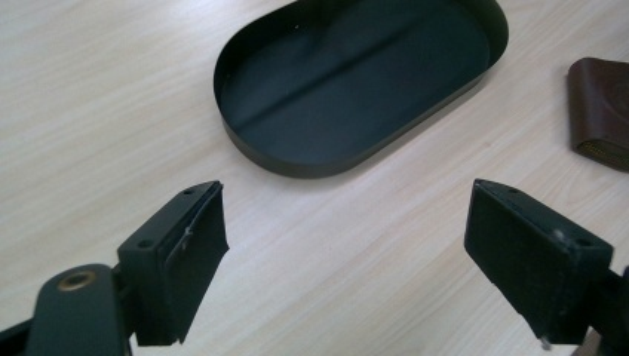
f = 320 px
Query: If I'm looking through this camera, how far away is the pouch at (601,111)?
(1) 16.2 centimeters
(2) 9.4 centimeters
(3) 27.9 centimeters
Result: 3
Query: Quick one: depth of the surface at (386,125)?
(1) 28.6 centimeters
(2) 52.4 centimeters
(3) 95.9 centimeters
Result: 1
Query: Answer this for the image: the surface at (358,205) closer to the camera than the surface at (456,100)?
(1) Yes
(2) No
Result: 1
Query: distance the surface at (39,79) and the pouch at (601,111)
(1) 16.2 centimeters
(2) 9.3 centimeters
(3) 28.0 centimeters
(4) 48.5 centimeters
Result: 4
Query: Camera-to-surface at (42,77) range?
(1) 5.9 centimeters
(2) 12.6 centimeters
(3) 27.2 centimeters
(4) 2.7 centimeters
Result: 3
Query: Looking at this photo, what's the depth of the surface at (604,63)?
(1) 49.2 centimeters
(2) 30.5 centimeters
Result: 2
